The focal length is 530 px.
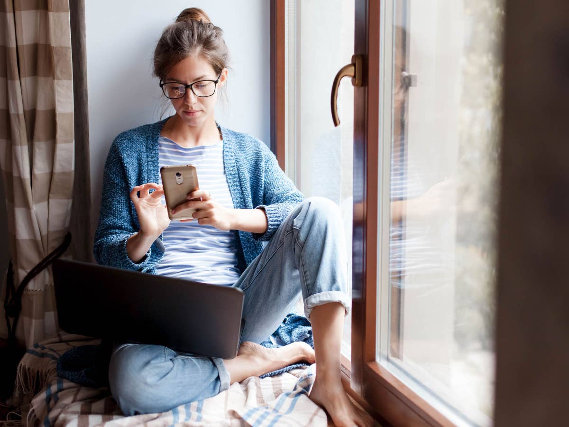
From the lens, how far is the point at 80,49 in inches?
61.1

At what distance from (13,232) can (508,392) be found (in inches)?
61.0

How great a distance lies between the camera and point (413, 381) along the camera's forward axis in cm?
105

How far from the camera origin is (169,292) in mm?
1042

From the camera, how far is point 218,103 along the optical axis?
173 centimetres

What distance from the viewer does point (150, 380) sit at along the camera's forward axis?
1.09 meters

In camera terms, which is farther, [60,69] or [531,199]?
[60,69]

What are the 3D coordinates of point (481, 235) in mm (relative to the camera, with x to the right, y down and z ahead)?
(304, 33, 814)

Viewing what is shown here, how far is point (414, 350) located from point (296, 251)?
32 centimetres

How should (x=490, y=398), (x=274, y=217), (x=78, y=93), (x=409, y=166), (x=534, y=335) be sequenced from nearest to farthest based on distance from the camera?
1. (x=534, y=335)
2. (x=490, y=398)
3. (x=409, y=166)
4. (x=274, y=217)
5. (x=78, y=93)

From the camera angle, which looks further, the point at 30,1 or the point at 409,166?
the point at 30,1

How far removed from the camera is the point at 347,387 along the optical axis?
128 cm

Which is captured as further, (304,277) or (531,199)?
(304,277)

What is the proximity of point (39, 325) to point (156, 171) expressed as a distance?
572mm

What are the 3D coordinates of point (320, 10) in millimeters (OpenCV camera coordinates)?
(106, -595, 1543)

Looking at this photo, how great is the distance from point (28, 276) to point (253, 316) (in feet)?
2.29

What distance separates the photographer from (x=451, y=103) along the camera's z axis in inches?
34.7

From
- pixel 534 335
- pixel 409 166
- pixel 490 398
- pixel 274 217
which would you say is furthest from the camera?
pixel 274 217

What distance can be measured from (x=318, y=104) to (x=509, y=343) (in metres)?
1.38

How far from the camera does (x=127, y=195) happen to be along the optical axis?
1.42 metres

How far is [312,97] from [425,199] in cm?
77

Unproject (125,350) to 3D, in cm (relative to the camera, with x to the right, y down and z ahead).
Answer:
(-35, 30, 115)

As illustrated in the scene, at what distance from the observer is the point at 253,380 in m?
1.24
